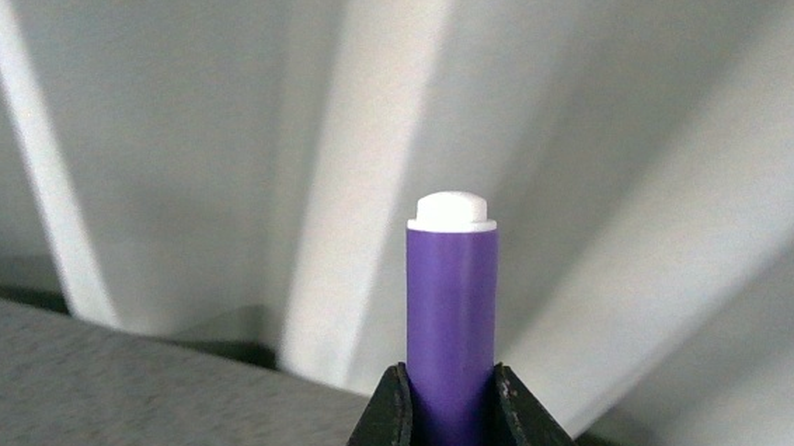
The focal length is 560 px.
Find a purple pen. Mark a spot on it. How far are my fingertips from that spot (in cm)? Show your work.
Where the fingertips would meet: at (441, 390), depth ~ 10.2 cm
Purple pen: at (453, 241), depth ~ 8.8 cm
Ahead = object depth - fingertip depth = 8.8 - 10.2 = -1.4 cm
Right of the fingertips ~ 0.1 cm
Down from the fingertips ~ -2.6 cm
Straight-line distance = sqrt(ahead**2 + right**2 + down**2) = sqrt((-1.4)**2 + 0.1**2 + (-2.6)**2) = 3.0 cm
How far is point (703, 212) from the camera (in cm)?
22.4
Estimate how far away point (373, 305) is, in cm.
29.9
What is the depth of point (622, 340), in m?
0.29
